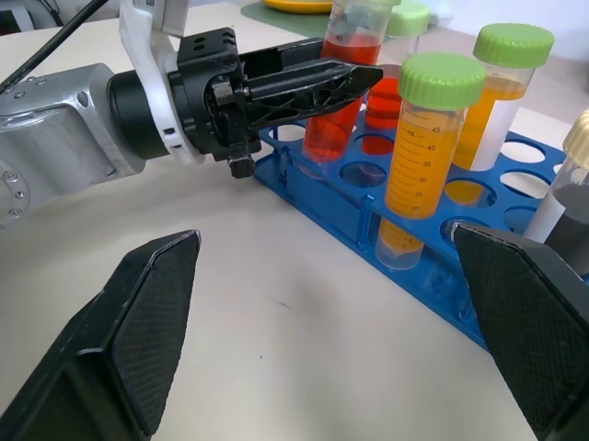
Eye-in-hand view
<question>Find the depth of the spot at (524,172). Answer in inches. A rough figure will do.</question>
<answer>That's 9 in.</answer>
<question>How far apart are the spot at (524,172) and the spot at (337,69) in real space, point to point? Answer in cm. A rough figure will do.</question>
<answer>14 cm</answer>
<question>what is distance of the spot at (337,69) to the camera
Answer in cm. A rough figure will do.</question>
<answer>Estimated at 18 cm.</answer>
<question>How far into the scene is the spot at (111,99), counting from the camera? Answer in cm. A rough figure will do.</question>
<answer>I'd say 18 cm.</answer>
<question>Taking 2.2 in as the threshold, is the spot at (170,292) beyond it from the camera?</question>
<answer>yes</answer>
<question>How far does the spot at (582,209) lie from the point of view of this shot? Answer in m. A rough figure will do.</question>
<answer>That's 0.14 m.</answer>
